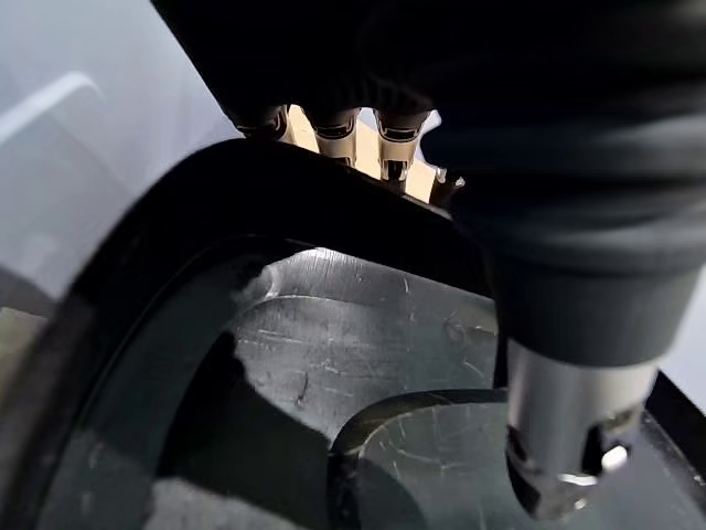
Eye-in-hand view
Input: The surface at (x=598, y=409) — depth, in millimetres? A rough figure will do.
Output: 59 millimetres
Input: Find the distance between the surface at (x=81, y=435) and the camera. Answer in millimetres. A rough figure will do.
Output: 94 millimetres
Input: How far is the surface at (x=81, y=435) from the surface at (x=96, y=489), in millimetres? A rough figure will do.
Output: 16 millimetres
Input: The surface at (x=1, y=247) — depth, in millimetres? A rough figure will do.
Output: 101 millimetres
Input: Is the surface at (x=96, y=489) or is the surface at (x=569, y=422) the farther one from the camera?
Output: the surface at (x=96, y=489)
